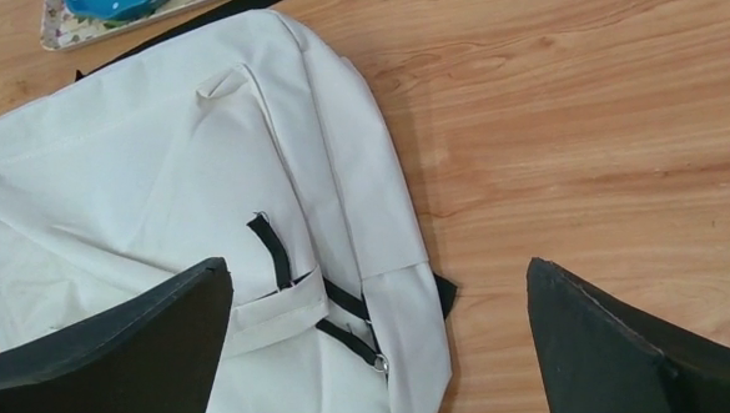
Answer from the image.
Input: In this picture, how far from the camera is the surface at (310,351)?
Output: Looks like 34.6 cm.
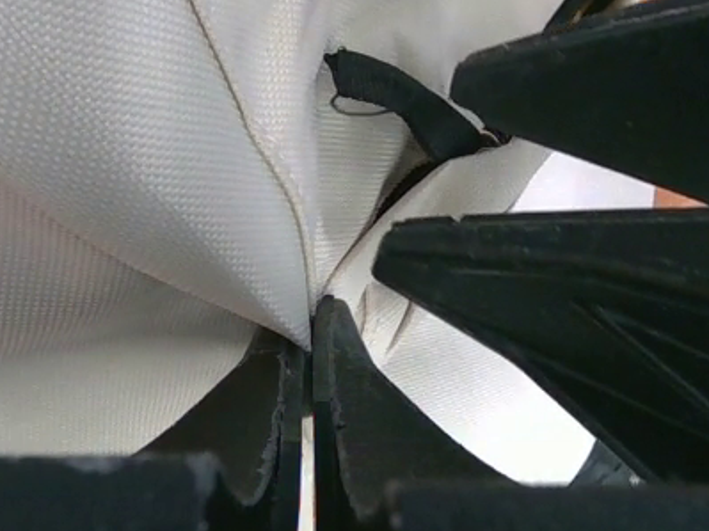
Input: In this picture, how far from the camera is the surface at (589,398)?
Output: Looks like 12.6 cm.
